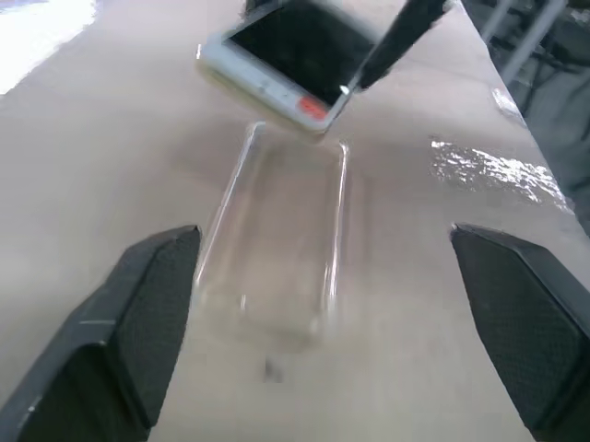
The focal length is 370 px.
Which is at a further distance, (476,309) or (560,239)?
(560,239)

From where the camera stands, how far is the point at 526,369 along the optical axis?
0.069 meters

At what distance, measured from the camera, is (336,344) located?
14.3 cm

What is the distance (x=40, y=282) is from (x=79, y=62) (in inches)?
6.52

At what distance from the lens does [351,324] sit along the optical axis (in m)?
0.150

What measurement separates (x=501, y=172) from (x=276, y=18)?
175 millimetres

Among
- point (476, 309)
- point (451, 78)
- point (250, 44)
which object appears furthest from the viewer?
point (451, 78)

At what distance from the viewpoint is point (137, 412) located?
64 mm

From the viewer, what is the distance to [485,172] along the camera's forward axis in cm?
23.9

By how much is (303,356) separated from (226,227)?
0.068 m

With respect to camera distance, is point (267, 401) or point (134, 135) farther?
point (134, 135)

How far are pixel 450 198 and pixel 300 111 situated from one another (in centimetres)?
11.0

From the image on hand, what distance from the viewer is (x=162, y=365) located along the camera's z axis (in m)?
0.072

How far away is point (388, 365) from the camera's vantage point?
0.142 m

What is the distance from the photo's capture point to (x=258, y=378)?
5.09 inches

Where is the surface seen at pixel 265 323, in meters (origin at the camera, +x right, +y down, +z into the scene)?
(-0.012, 0.040, 0.144)

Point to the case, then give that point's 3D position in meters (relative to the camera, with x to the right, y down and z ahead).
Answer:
(276, 240), at (-0.009, 0.009, 0.171)

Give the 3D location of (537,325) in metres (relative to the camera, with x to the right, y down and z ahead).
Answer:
(0.044, 0.019, 0.066)
